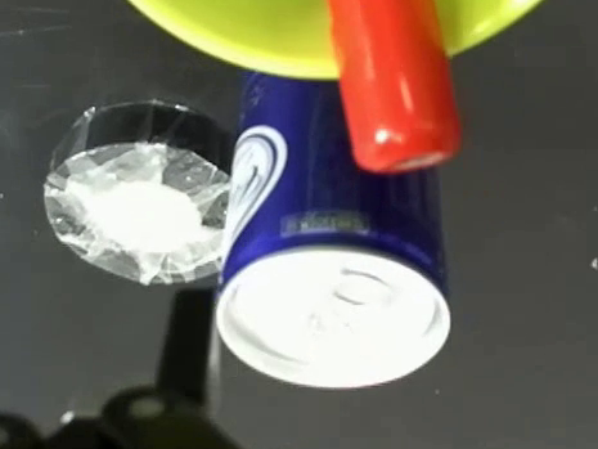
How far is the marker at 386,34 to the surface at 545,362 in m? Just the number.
0.284
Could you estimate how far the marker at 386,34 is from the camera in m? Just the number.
0.154
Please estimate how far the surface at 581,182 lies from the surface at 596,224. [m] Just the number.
0.023
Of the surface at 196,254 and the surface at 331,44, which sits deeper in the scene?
surface at 196,254
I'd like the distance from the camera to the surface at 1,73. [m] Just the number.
0.296
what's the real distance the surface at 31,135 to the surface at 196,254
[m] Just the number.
0.069
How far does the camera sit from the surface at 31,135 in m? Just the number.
0.316
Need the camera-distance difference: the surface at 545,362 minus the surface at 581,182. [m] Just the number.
0.083
